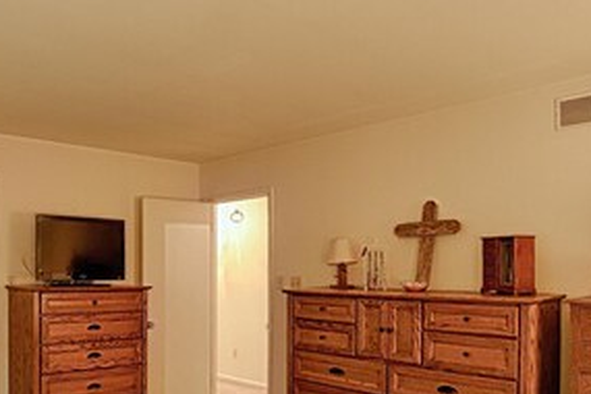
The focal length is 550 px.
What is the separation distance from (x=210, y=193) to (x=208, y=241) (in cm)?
46

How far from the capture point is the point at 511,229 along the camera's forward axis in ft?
11.9

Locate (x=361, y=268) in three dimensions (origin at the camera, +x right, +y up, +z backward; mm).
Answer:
(446, -543, -4209)

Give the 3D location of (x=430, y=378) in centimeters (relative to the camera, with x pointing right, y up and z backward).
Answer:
(73, -104, -326)

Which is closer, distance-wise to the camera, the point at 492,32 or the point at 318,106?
the point at 492,32

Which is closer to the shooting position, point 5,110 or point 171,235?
point 5,110

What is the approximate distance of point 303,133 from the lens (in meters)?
4.52

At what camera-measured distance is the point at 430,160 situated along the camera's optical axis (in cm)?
400

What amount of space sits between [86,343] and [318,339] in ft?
5.56

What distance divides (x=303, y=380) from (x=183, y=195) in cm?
234

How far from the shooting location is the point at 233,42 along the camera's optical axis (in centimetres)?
267

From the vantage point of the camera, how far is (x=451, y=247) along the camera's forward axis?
12.6ft

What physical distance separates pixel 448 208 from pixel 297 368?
143cm

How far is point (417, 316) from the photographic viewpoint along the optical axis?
3.35 metres

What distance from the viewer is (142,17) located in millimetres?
2331

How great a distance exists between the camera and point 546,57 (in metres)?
3.18

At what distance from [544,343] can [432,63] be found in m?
1.56

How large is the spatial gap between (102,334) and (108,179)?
1450 millimetres

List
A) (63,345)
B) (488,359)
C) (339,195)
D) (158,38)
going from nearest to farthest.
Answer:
(158,38)
(488,359)
(63,345)
(339,195)

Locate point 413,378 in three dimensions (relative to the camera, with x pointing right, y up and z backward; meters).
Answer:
(0.66, -1.06, -3.31)

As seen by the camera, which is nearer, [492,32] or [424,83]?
[492,32]

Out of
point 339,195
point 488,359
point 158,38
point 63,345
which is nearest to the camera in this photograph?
point 158,38

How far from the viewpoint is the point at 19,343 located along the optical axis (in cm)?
370
